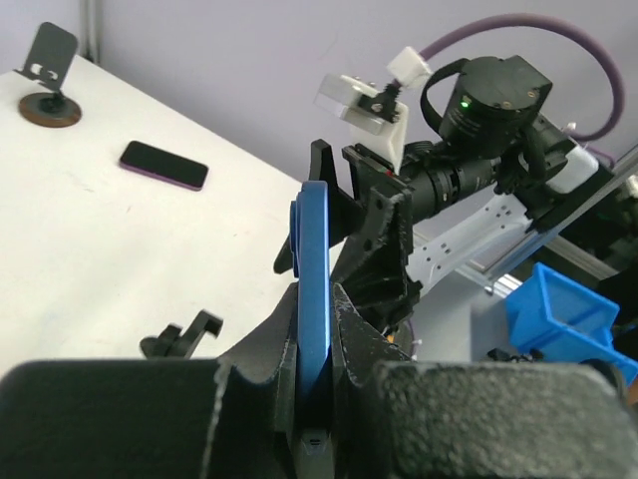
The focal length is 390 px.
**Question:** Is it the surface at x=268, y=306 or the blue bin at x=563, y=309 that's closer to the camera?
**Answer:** surface at x=268, y=306

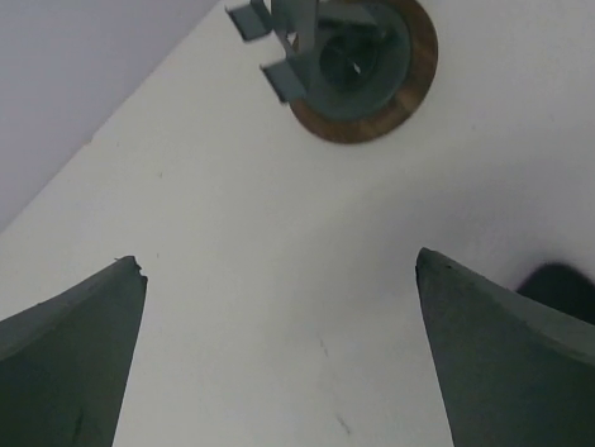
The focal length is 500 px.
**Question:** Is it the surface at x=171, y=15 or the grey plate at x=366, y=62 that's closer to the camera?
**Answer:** grey plate at x=366, y=62

